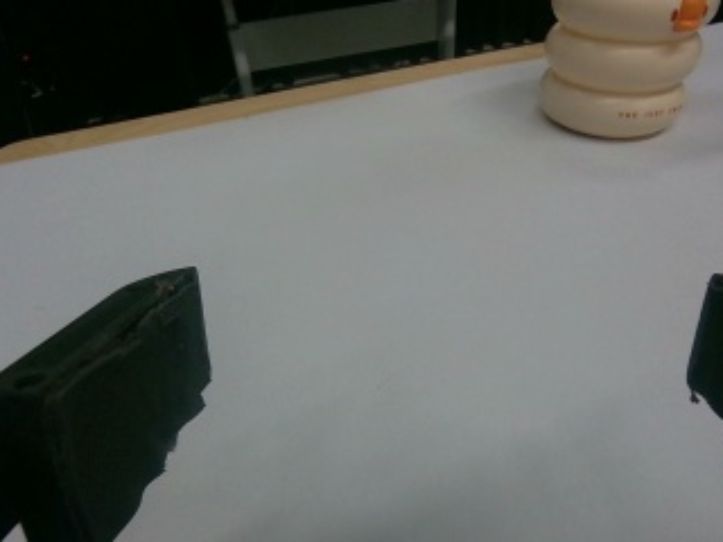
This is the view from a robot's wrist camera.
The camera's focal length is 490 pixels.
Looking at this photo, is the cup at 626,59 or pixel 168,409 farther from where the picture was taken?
cup at 626,59
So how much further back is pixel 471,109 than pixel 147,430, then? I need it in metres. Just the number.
0.311
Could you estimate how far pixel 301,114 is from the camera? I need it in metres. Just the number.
0.397
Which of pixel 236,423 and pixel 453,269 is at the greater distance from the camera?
pixel 453,269
